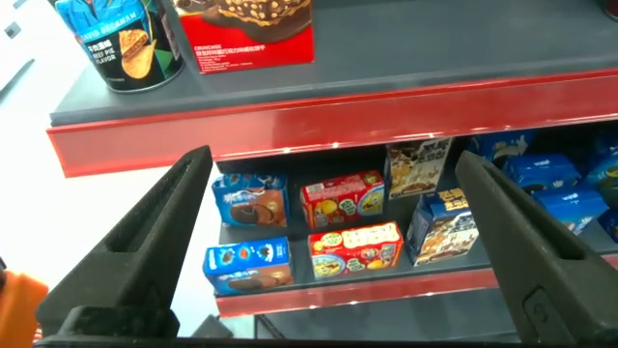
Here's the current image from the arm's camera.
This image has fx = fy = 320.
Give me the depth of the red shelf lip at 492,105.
23.7 cm
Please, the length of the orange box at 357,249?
14.2 cm
